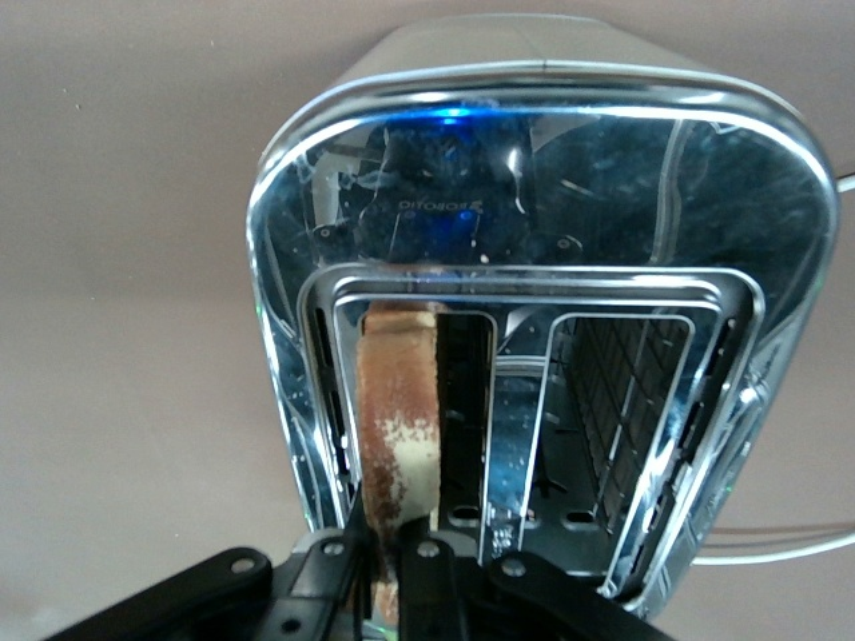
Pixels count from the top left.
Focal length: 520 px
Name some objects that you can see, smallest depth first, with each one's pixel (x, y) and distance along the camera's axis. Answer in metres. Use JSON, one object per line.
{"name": "shiny metal toaster", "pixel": [625, 242], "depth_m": 0.121}
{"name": "white cable", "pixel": [835, 544], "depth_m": 0.475}

